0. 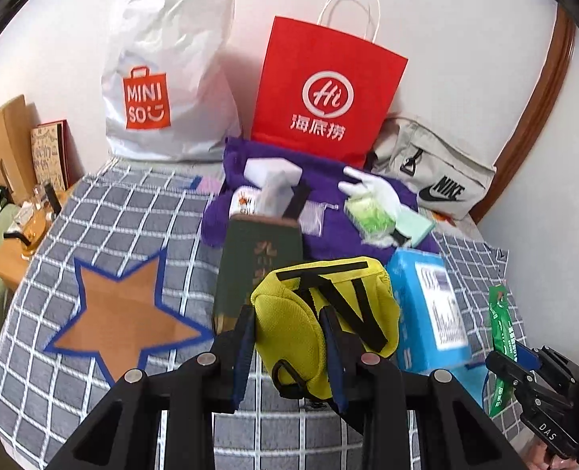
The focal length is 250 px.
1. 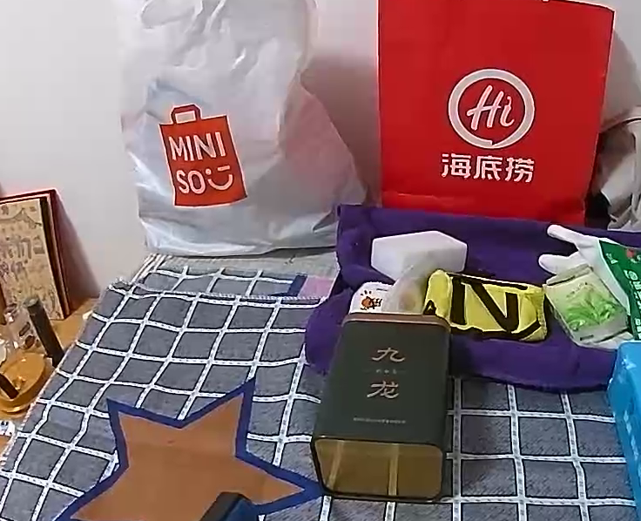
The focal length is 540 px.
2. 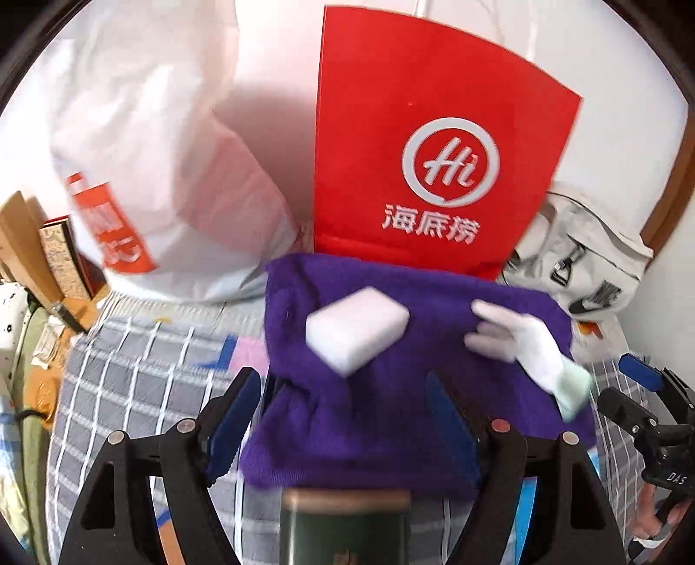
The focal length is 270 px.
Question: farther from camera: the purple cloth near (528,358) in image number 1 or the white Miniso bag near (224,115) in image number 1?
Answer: white Miniso bag

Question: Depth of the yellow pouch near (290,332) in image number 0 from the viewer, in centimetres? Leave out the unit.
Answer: 11

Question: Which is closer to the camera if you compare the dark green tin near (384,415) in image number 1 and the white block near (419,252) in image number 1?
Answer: dark green tin

